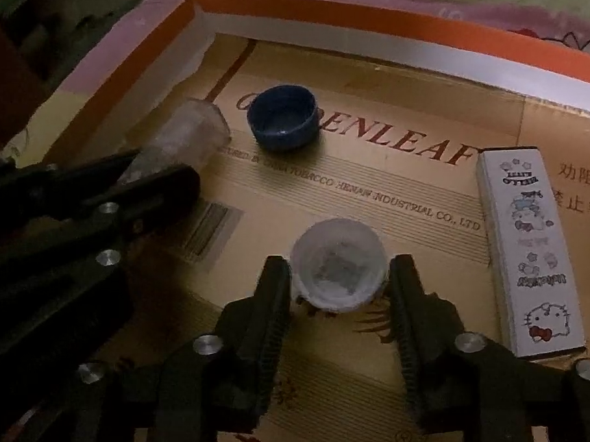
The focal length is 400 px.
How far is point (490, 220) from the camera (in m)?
0.127
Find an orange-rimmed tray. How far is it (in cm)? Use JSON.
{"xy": [511, 70], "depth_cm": 16.1}
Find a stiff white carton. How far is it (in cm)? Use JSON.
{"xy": [535, 252], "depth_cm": 11.3}
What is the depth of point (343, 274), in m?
0.118
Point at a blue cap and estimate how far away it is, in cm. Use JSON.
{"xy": [282, 117], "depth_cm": 17.1}
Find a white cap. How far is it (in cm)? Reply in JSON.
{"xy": [339, 261], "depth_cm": 12.0}
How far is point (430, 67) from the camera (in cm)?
18.0
